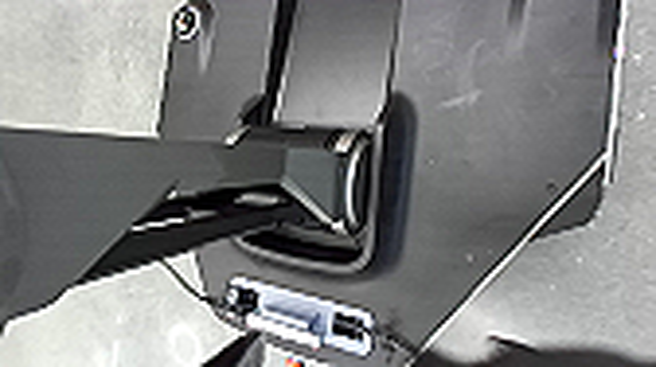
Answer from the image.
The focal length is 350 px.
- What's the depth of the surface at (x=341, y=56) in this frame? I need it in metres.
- The surface at (x=341, y=56) sits about 0.518m away.
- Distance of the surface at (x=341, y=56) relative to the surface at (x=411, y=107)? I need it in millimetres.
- Approximately 159mm.
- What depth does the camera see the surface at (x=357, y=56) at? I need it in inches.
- It's 19.9in away.
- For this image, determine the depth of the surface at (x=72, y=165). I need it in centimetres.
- I'd say 16.1cm.
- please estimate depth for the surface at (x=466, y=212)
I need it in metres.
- 0.385m.
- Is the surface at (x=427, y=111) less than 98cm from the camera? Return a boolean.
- true
